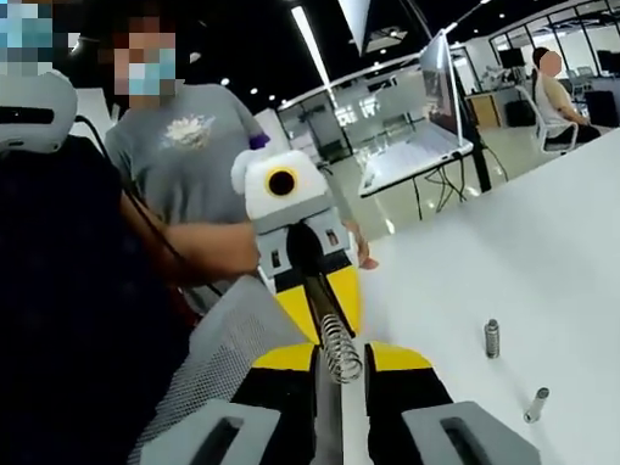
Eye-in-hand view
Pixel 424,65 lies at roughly 56.9 centimeters from the camera.
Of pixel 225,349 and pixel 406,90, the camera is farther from pixel 406,90.
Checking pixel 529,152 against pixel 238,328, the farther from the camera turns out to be pixel 529,152.
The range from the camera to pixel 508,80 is 319.0 centimeters.
